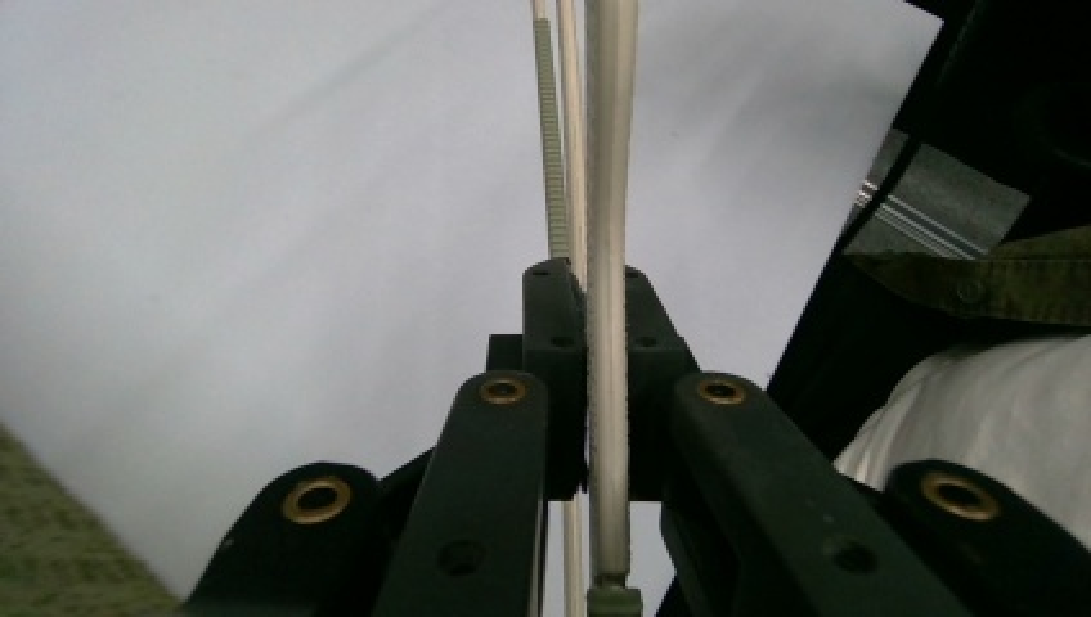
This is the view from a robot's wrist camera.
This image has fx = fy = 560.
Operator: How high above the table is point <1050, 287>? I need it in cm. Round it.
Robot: 5
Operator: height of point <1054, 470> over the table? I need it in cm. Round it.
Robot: 5
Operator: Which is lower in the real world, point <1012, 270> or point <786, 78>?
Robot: point <786, 78>
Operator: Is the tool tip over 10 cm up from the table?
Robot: Yes.
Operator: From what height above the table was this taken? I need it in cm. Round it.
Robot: 26
